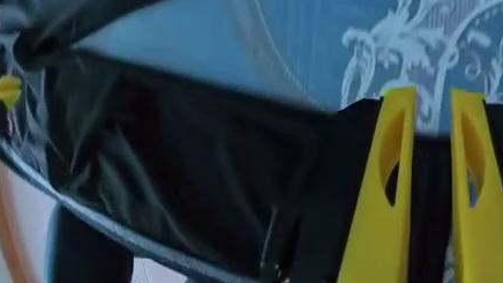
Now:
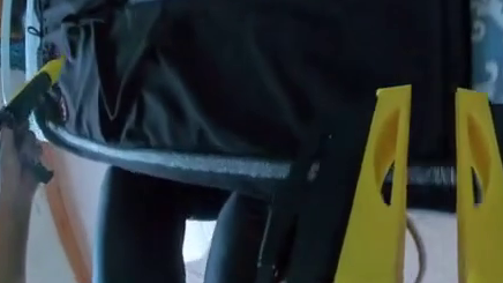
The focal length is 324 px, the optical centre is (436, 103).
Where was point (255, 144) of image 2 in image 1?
[226, 257]
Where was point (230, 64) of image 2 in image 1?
[198, 168]
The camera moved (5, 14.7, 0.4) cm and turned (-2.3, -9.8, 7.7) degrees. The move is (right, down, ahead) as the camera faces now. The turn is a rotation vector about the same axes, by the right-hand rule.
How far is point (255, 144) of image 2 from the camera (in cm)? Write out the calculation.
Match in image 1: (226, 257)
Lens distortion: too large to triangulate
Depth ≈ 35.1 cm
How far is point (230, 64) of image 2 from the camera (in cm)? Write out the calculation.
Match in image 1: (198, 168)
Lens distortion: too large to triangulate
Depth ≈ 36.5 cm
